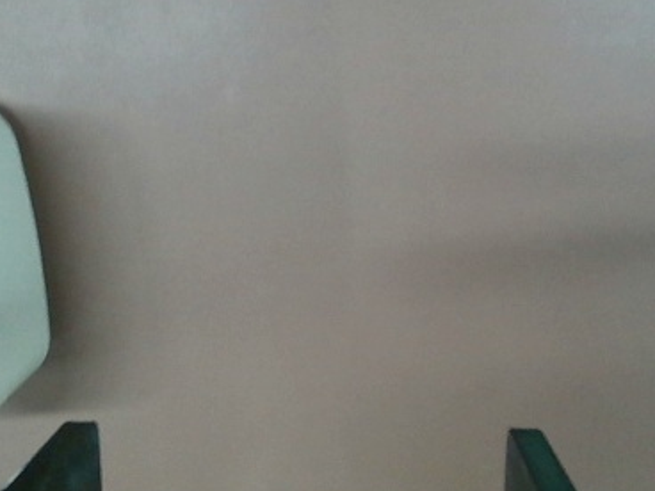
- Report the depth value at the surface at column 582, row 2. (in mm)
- The depth is 559 mm.
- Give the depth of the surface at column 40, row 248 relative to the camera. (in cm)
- Close to 60.0 cm.
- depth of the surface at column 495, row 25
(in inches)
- Roughly 22.2 in.
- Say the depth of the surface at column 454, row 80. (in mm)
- The surface at column 454, row 80 sits about 576 mm away.
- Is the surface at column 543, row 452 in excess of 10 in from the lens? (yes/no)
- no
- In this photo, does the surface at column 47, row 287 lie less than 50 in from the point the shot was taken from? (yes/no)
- yes
